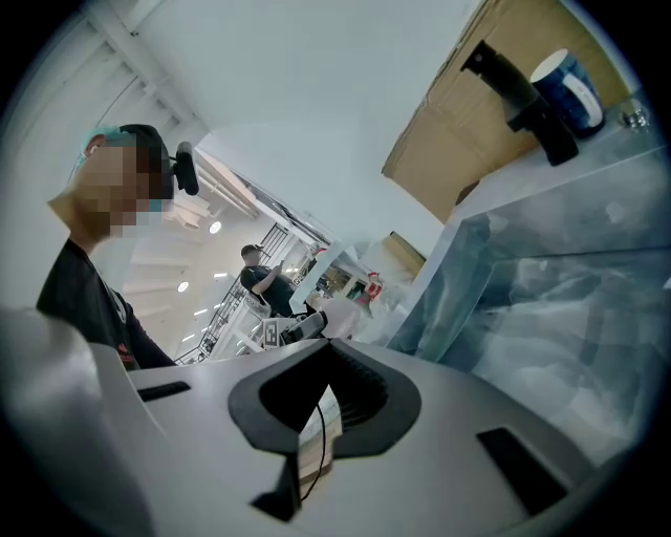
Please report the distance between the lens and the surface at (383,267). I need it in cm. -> 107.1 centimetres
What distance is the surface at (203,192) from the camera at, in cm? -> 401.1 centimetres
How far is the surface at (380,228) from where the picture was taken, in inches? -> 37.5 inches
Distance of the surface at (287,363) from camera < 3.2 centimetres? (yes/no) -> no
